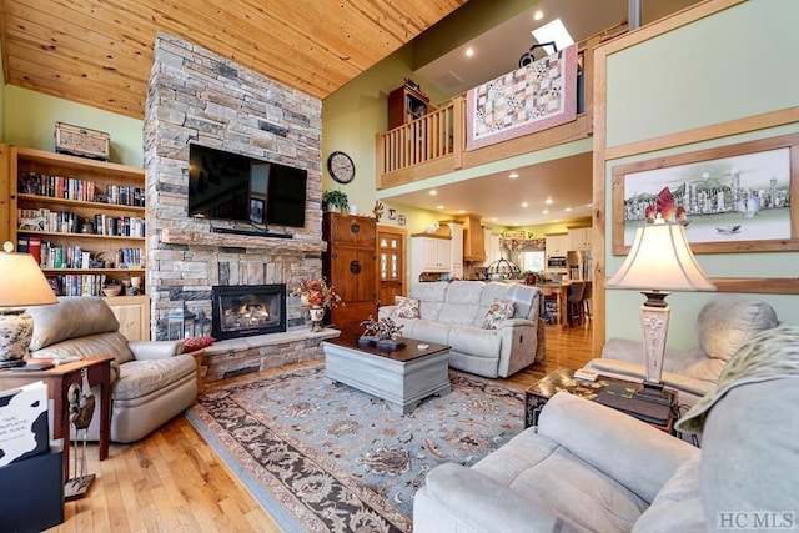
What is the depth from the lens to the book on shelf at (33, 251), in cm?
318.3
